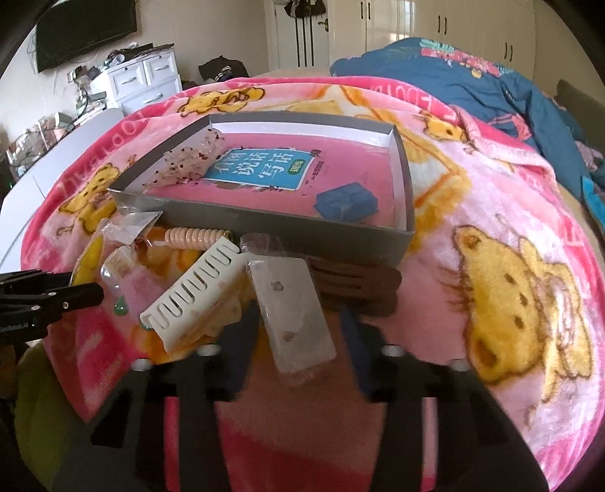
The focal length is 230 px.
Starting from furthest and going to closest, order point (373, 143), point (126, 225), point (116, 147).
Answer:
point (116, 147) > point (373, 143) > point (126, 225)

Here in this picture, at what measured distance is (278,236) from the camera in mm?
161

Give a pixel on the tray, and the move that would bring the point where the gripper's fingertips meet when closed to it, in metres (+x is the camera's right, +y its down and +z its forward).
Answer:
(264, 223), offset (-0.025, -0.053, 0.026)

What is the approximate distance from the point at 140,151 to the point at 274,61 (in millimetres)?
3327

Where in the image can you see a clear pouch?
[293,314]

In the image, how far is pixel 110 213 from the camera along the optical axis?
0.222 m

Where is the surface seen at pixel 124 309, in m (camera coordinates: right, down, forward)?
(-0.113, 0.039, 0.114)

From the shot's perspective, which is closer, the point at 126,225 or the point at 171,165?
the point at 126,225

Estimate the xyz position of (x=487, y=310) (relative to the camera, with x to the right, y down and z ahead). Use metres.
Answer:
(0.141, 0.046, 0.128)

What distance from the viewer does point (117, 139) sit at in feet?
1.219

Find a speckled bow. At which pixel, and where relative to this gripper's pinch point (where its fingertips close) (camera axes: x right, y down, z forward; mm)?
(189,162), offset (-129, -135, 102)

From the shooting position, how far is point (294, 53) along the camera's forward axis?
7.753 ft

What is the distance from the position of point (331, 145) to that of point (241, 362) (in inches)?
11.51

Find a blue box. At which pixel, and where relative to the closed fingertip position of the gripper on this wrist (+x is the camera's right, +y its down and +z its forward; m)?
[346, 204], offset (0.033, -0.070, 0.040)

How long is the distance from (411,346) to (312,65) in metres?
3.447

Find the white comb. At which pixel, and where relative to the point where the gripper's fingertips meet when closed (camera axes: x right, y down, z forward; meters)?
[189, 291], offset (-0.062, -0.014, -0.014)

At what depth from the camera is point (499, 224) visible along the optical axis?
18.7 cm

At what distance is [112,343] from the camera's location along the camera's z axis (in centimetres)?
11.7

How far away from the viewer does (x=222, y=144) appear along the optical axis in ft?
0.789

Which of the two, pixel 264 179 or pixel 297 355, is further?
pixel 264 179

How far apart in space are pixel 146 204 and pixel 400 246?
21.5 centimetres

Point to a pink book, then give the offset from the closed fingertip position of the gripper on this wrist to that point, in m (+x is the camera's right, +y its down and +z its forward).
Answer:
(264, 170), offset (-0.041, -0.125, 0.119)

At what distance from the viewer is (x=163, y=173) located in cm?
22.2
